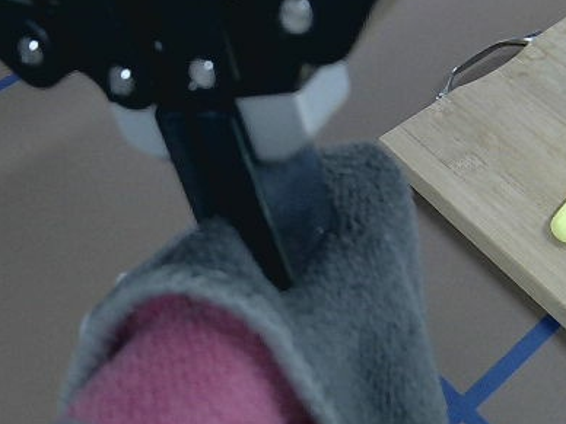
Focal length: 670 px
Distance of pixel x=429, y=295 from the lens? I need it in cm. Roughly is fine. Maybe 42 cm.
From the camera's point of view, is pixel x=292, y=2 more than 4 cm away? Yes
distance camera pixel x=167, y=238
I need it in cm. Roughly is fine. Roughly 44 cm.
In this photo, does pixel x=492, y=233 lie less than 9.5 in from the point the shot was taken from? No
